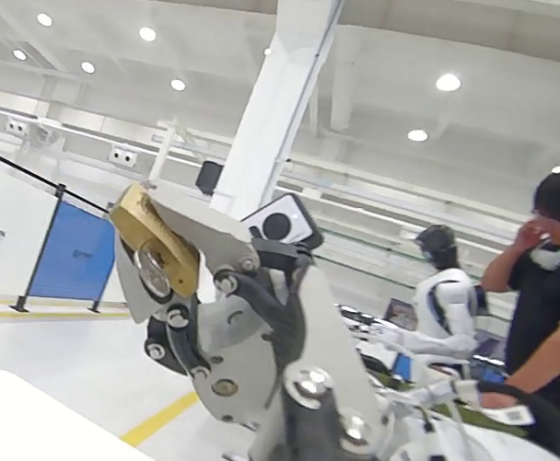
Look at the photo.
Input: Give me the depth of the brass padlock located at <158, 239>. Answer in metres.
Output: 0.23 m.
Input: Taking depth into account, what's the distance between the brass padlock located at <158, 239> and point <46, 154>? Answer in metres.
Output: 7.89 m.
Input: Estimate how far from the lens point <270, 173> is. Answer in metres.
Output: 4.81 m.
Input: what depth is point <512, 221> at
Answer in metres.
Output: 7.41 m.
Input: Which is at less depth: point <461, 459> or point <469, 63>?
Output: Point <461, 459>.
Input: Which is farther out, point <172, 243> or point <46, 154>?
Output: Point <46, 154>.
